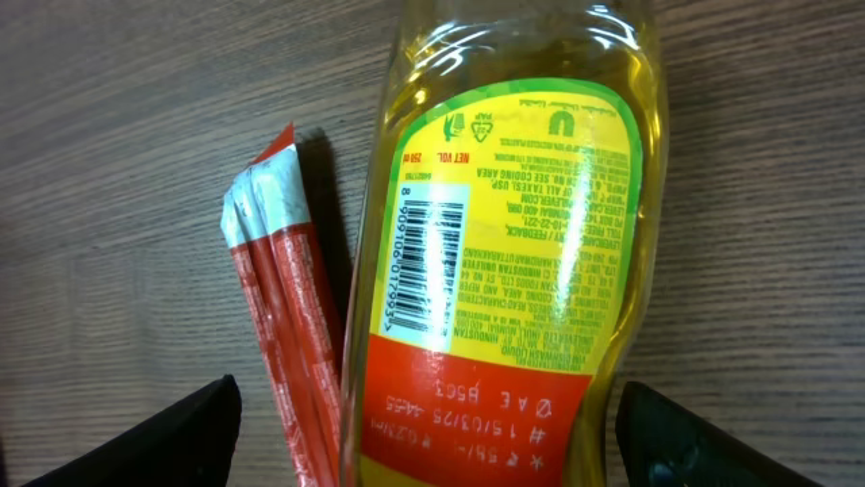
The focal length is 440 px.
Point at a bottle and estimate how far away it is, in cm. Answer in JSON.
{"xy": [515, 184], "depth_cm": 8.1}
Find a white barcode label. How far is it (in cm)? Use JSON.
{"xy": [425, 259], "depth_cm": 8.6}
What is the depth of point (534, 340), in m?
0.08
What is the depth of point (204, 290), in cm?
15.8
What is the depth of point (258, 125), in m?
0.16
